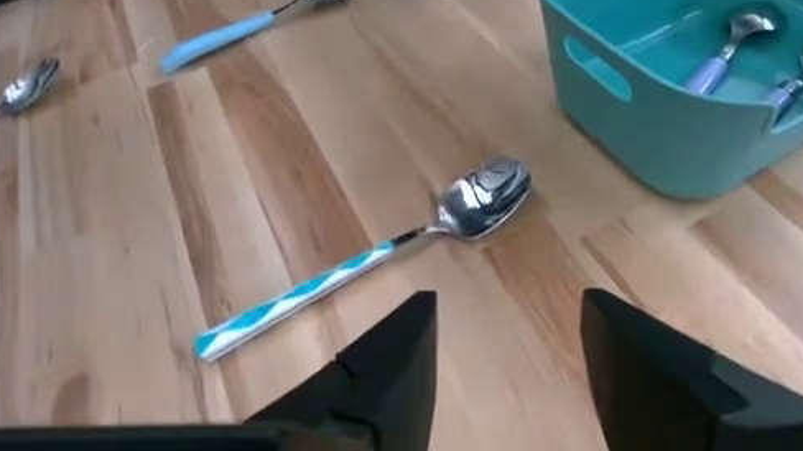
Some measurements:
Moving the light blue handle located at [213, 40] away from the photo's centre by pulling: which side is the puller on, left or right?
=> Left.
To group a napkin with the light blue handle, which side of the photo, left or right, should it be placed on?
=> Left.
